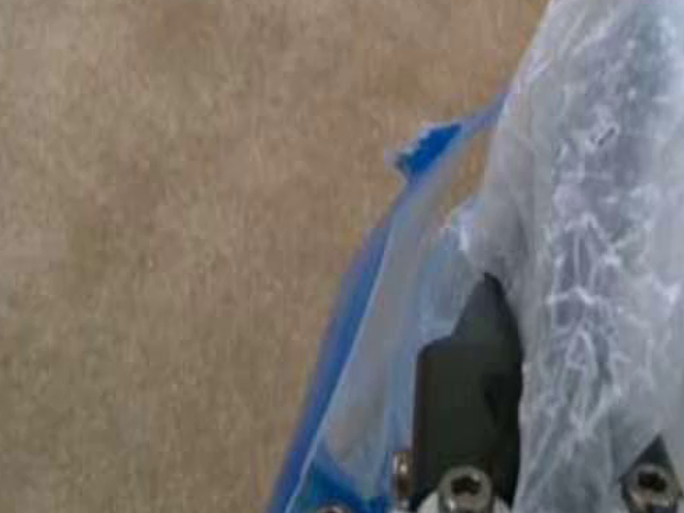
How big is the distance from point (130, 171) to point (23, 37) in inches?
5.00

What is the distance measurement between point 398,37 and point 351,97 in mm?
82

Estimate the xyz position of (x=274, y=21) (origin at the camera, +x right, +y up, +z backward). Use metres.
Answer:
(-0.055, 0.152, -0.623)

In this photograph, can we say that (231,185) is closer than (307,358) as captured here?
No

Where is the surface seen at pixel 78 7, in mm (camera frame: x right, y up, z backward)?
(-204, 146, -593)

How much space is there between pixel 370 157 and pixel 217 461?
0.231 metres

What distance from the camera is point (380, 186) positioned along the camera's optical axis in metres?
0.552

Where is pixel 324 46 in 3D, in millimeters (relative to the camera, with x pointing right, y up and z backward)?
(-12, 137, -621)

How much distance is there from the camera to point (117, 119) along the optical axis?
1.779ft

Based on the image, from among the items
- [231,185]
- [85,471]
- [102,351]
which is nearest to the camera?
[85,471]

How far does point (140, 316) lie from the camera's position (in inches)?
18.34

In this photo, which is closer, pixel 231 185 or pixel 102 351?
pixel 102 351

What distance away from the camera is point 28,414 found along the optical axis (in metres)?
0.424

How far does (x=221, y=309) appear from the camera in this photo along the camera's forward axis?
0.478 metres

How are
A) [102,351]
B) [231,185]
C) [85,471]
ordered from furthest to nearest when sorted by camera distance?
[231,185] → [102,351] → [85,471]

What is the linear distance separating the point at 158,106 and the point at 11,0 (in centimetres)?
13.5

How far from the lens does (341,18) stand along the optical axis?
2.106 feet

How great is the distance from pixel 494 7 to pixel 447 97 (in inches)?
5.02

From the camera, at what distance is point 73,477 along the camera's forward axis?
410 mm

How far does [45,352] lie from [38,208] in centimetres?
8.7

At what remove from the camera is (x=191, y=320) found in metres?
0.470

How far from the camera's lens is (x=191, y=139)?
0.545 metres
